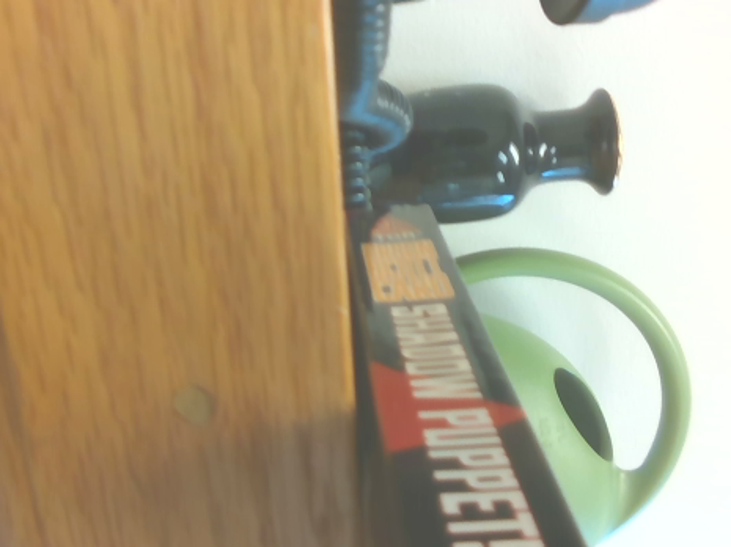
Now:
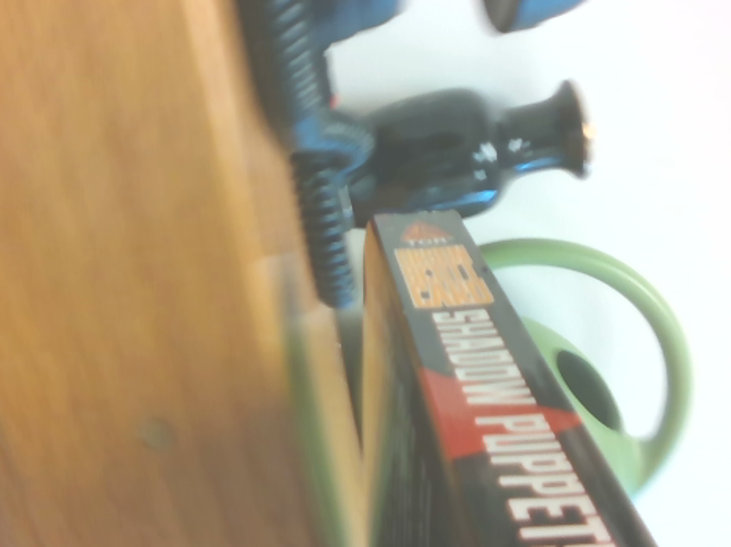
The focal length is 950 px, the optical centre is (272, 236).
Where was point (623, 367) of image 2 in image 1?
[618, 390]
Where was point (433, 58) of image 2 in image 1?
[466, 52]
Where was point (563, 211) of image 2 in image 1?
[579, 224]
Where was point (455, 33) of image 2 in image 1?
[492, 28]
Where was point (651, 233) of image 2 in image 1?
[665, 257]
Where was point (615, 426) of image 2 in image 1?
[605, 454]
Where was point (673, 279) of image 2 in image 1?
[681, 306]
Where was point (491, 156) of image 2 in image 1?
[516, 159]
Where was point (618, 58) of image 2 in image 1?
[656, 74]
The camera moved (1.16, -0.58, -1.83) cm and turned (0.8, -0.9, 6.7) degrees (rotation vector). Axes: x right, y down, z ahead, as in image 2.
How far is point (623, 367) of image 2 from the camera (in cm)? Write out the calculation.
Match in image 1: (618, 390)
Lens distortion: small
With the camera's turn undone = (618, 390) rotated by (-0.8, 0.9, -6.7) degrees = (652, 362)
Shift in x = 652 - 623 = 29 px
Pixels from centre = 652 - 272 = 380 px
Depth = (focal length * move right - pixels from centre * move ahead) / shift = (950 * 1.16 - 380 * (-1.83)) / 29 = (1102 - (-695.4)) / 29 = 1797.4 / 29 = 62.0 cm
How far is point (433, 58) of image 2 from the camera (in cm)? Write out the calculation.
Match in image 1: (466, 52)
Lens distortion: small
With the camera's turn undone = (466, 52) rotated by (-0.8, 0.9, -6.7) degrees = (459, 43)
Shift in x = 459 - 433 = 26 px
Pixels from centre = 459 - 272 = 187 px
Depth = (focal length * move right - pixels from centre * move ahead) / shift = (950 * 1.16 - 187 * (-1.83)) / 26 = (1102 - (-342.21)) / 26 = 1444.21 / 26 = 55.5 cm
